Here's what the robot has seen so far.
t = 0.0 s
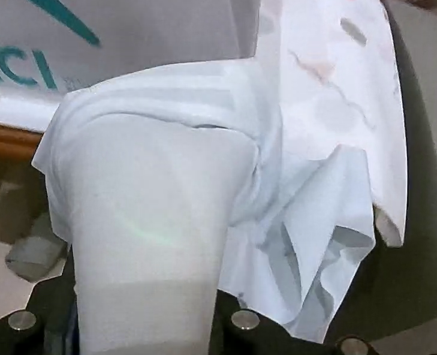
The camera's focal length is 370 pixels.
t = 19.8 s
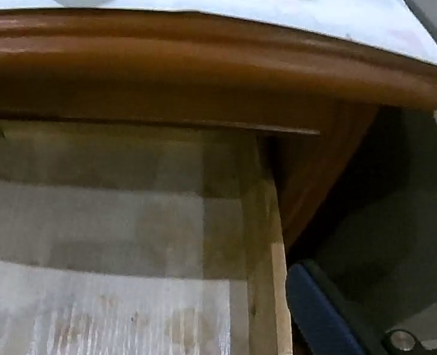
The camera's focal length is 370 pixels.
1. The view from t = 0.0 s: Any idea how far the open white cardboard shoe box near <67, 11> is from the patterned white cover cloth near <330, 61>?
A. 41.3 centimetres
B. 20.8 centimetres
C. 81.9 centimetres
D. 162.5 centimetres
B
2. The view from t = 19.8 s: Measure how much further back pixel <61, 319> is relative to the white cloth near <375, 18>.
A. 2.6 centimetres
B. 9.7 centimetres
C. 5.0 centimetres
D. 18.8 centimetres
B
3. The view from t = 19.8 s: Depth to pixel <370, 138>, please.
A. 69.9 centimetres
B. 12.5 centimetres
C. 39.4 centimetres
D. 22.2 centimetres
C
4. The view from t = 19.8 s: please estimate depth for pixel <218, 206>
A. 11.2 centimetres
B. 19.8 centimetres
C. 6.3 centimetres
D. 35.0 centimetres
D
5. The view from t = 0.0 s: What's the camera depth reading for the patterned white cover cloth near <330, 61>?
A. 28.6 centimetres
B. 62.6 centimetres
A
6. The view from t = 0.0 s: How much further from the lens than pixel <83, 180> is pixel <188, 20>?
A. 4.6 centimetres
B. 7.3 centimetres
B
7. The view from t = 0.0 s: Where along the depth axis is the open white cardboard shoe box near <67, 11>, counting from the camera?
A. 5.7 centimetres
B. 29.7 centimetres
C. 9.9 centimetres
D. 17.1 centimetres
D
